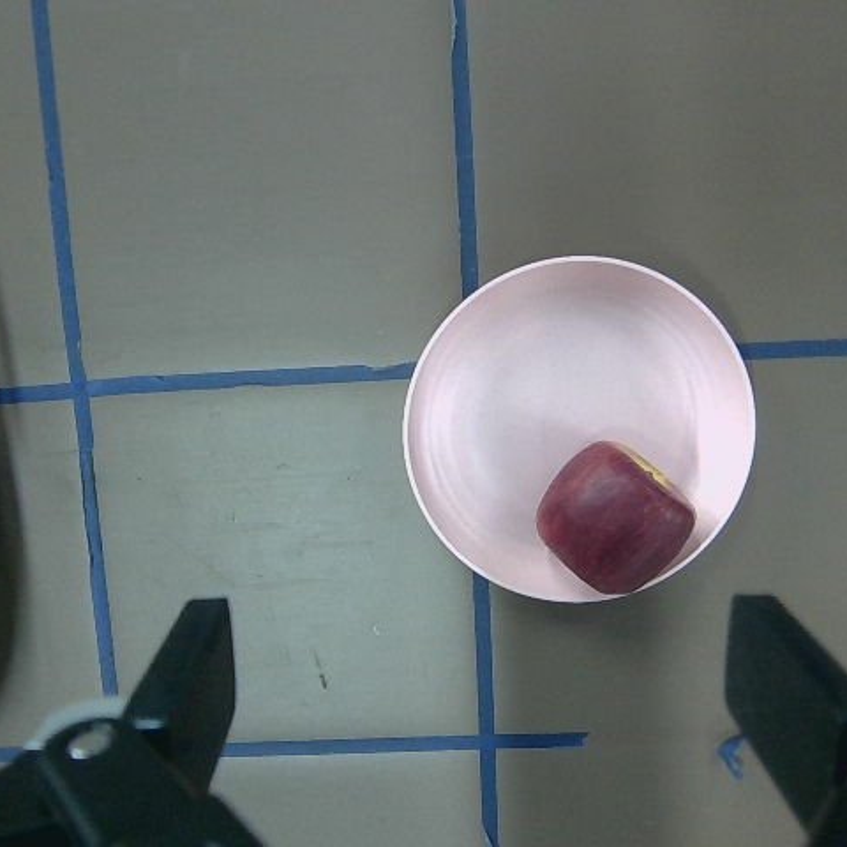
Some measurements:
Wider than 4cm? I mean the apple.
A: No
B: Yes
B
